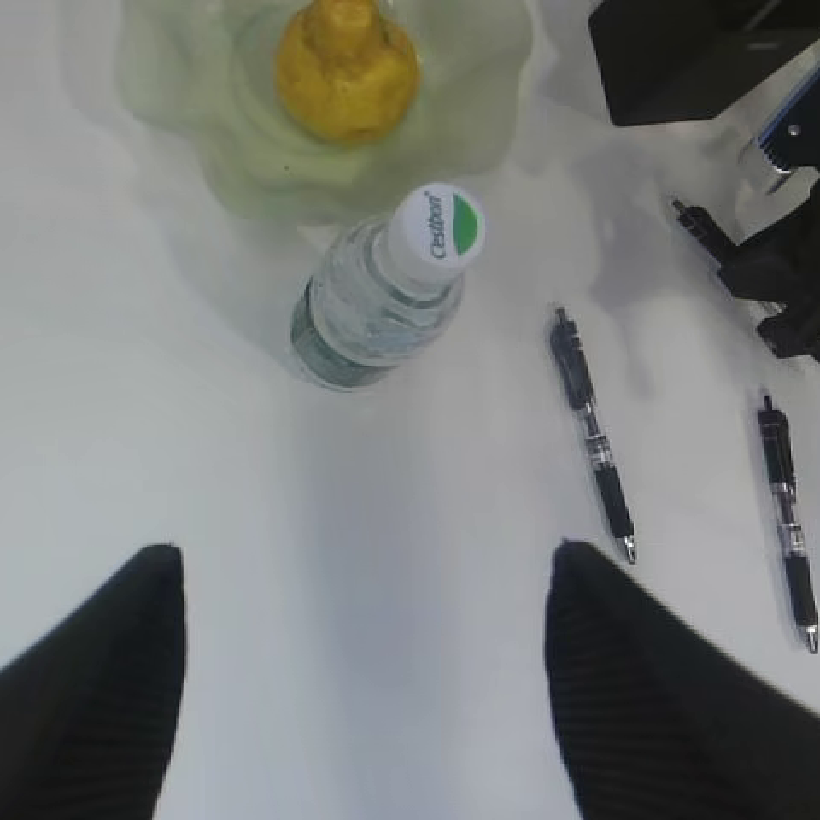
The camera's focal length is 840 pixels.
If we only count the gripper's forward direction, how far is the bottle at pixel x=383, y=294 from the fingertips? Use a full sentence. Counting only the direction the gripper points, the bottle at pixel x=383, y=294 is ahead of the jaw tips by 20.4 centimeters.
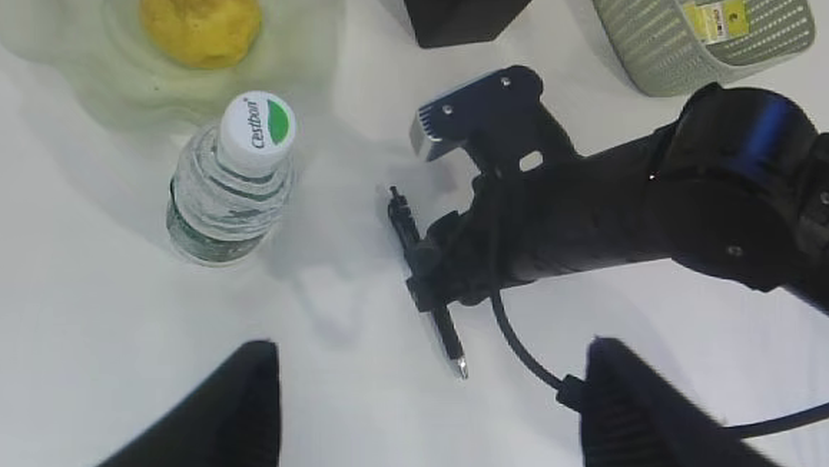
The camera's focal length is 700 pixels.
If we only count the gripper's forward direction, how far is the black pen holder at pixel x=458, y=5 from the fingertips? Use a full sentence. Counting only the direction the gripper points, the black pen holder at pixel x=458, y=5 is ahead of the jaw tips by 42.8 centimeters.
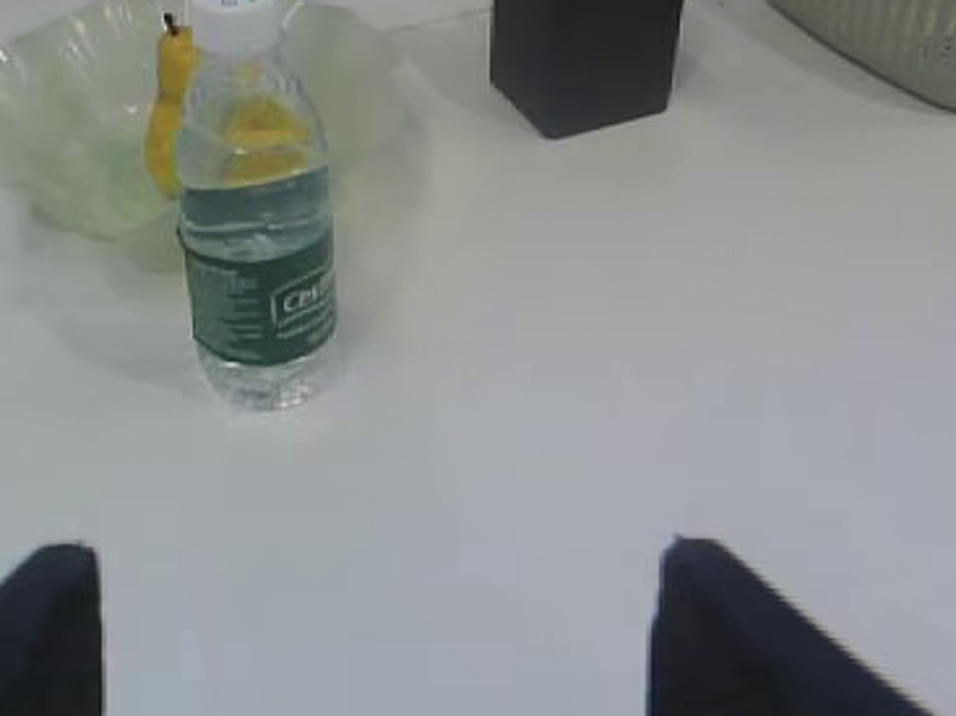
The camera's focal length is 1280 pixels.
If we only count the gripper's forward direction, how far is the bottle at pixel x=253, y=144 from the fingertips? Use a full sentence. Counting only the direction the gripper points, the bottle at pixel x=253, y=144 is ahead of the jaw tips by 34.4 centimeters.
